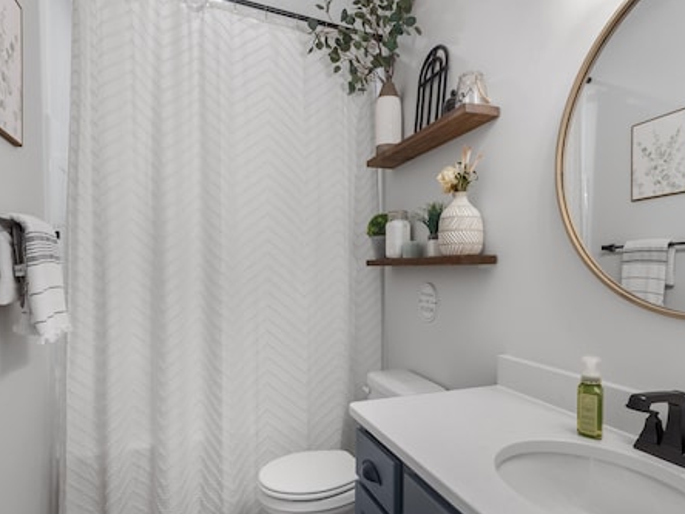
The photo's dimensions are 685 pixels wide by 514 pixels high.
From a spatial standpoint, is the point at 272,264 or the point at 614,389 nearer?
the point at 614,389

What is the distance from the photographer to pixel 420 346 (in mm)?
1894

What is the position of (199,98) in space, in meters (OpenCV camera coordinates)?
(-0.59, -0.67, 1.99)

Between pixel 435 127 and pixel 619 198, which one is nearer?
pixel 619 198

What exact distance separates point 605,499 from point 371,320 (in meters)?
1.42

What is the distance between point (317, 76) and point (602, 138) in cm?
143

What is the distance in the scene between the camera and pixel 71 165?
1.83 m

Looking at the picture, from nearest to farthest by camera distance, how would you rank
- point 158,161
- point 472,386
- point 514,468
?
point 514,468 → point 472,386 → point 158,161

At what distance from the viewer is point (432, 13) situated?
1.86 m

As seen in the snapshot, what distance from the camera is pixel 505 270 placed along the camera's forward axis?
1.40 meters

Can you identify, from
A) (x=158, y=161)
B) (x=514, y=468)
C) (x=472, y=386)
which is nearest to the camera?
(x=514, y=468)

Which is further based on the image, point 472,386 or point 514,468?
point 472,386

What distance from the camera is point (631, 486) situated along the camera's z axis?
83 cm

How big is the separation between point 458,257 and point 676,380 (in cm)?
68

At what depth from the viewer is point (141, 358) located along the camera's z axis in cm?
190

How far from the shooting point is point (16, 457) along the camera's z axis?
4.90ft

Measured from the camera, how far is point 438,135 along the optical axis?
63.4 inches

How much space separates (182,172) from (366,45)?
0.99 metres

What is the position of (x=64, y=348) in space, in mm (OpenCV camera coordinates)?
(-1111, 371, 1897)

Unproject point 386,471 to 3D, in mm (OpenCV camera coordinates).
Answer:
(103, 495, 1010)

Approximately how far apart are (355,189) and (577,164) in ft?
3.95

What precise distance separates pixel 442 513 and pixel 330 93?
1868 millimetres

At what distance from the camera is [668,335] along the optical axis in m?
0.91
